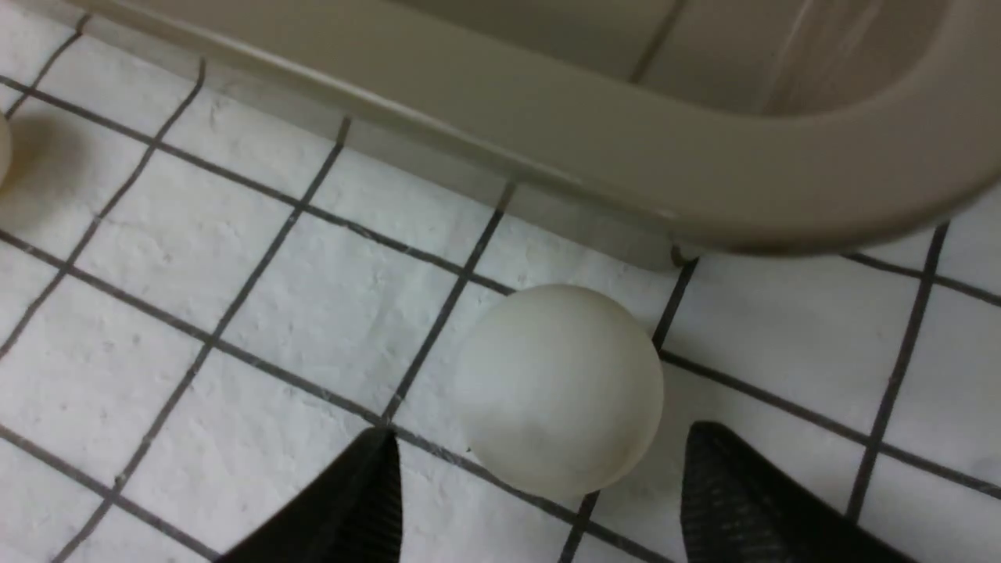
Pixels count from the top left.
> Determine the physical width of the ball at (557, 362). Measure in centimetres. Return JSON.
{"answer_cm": 3.8}
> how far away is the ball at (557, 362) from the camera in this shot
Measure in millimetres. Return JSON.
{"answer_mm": 121}
